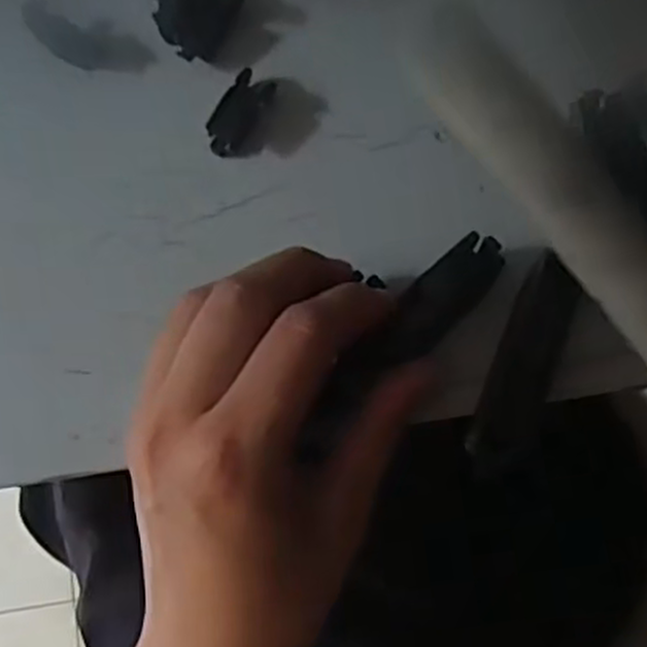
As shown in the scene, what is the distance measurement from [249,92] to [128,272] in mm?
73

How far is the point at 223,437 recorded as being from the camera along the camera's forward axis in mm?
200

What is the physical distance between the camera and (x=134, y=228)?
0.276 meters

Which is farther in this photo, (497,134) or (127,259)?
(127,259)

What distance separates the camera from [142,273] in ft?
0.894

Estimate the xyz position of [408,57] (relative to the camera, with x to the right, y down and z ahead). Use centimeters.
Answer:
(2.9, -9.2, 28.0)

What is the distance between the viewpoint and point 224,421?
0.202 metres

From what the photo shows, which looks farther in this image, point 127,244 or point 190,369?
point 127,244

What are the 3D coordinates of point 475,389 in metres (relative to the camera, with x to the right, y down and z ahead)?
(0.049, 0.022, 0.258)

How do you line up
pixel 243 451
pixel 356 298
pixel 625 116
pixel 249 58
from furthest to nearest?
pixel 249 58, pixel 625 116, pixel 356 298, pixel 243 451

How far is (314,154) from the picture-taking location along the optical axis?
10.88 inches

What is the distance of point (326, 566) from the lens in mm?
224

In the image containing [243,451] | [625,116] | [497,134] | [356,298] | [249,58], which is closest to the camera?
[497,134]

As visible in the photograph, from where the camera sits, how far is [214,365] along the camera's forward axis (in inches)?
8.32

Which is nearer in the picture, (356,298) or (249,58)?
(356,298)

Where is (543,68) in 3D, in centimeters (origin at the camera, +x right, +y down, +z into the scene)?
(7.3, -8.5, 26.9)

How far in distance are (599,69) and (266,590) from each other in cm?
19.3

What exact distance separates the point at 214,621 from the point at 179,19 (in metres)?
0.197

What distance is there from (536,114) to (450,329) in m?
0.110

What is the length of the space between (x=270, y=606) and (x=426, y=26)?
19.7 cm

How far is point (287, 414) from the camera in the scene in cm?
20.6

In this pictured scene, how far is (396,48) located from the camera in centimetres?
28.2

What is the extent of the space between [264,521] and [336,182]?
0.120 m
